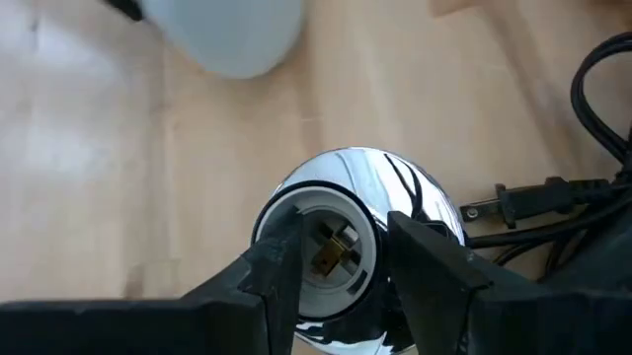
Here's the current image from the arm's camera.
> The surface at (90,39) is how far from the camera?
241 millimeters
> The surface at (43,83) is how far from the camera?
245 millimeters
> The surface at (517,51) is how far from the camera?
157 millimeters
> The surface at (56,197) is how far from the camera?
218 millimeters
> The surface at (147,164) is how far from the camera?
203 millimeters
